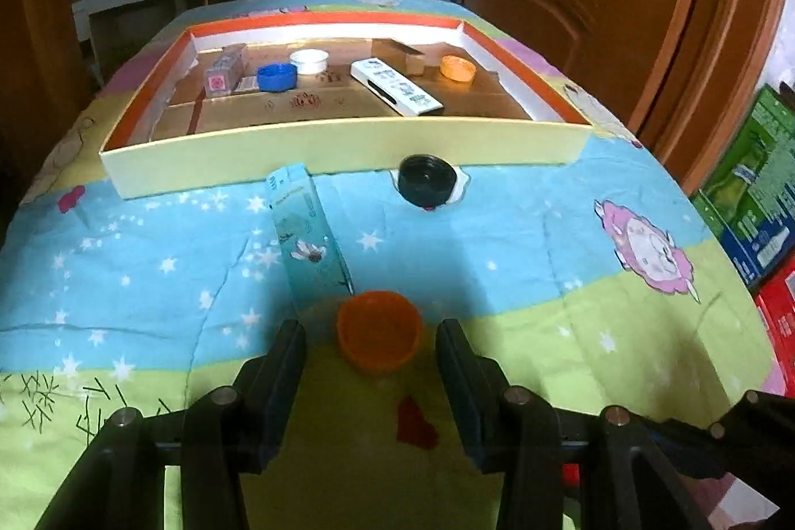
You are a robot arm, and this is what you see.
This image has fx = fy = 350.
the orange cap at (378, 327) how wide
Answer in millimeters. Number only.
29

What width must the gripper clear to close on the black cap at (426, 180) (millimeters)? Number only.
28

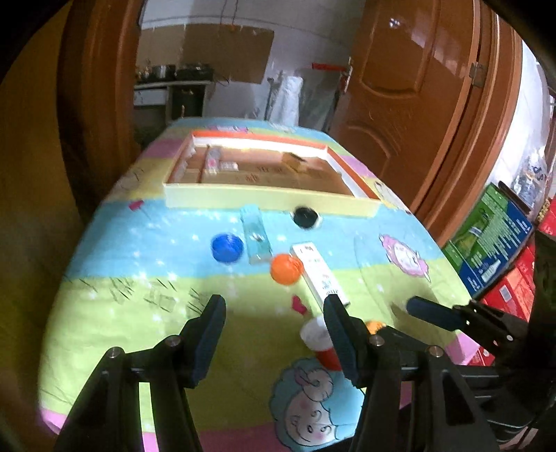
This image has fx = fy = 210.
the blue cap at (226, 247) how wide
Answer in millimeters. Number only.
30

